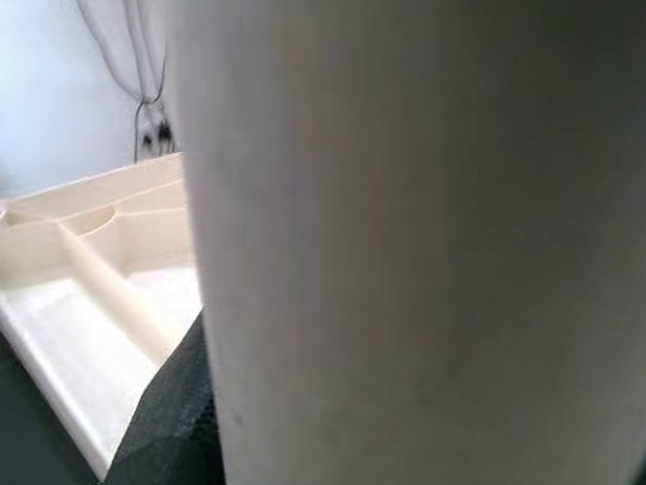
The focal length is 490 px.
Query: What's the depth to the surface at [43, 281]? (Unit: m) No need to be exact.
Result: around 0.35 m
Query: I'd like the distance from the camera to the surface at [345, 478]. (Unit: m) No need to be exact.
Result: around 0.06 m
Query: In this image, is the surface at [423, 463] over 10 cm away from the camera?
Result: no
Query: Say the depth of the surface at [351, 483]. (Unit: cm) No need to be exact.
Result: around 6 cm
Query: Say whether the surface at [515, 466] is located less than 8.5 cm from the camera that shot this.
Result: yes
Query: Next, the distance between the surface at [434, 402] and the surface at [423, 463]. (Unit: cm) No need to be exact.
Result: around 1 cm
